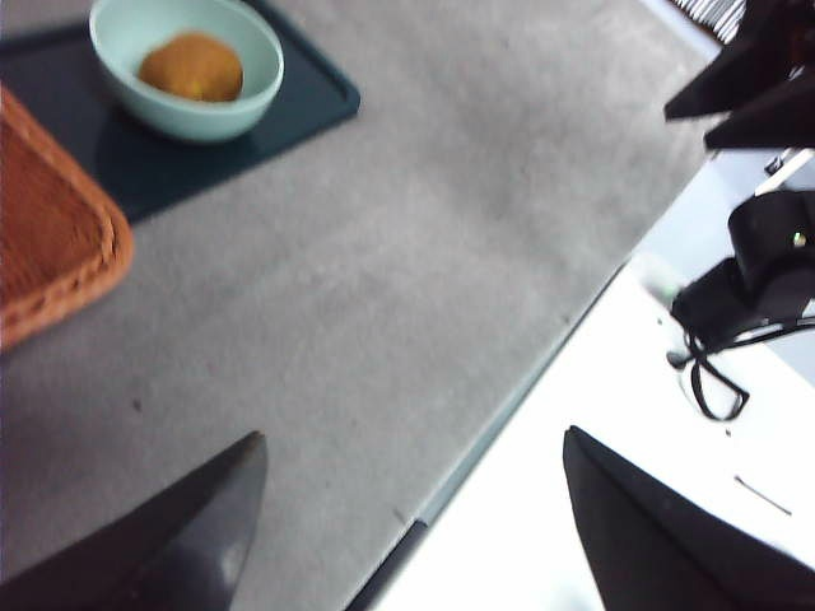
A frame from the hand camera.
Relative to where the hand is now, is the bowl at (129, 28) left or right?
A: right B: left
B: left
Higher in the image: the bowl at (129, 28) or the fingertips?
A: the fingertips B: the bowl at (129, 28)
B: the bowl at (129, 28)
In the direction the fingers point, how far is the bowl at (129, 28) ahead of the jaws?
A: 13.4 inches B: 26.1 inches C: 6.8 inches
A: 13.4 inches
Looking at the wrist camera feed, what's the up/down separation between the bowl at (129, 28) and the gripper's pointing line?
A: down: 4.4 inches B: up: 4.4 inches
B: up: 4.4 inches
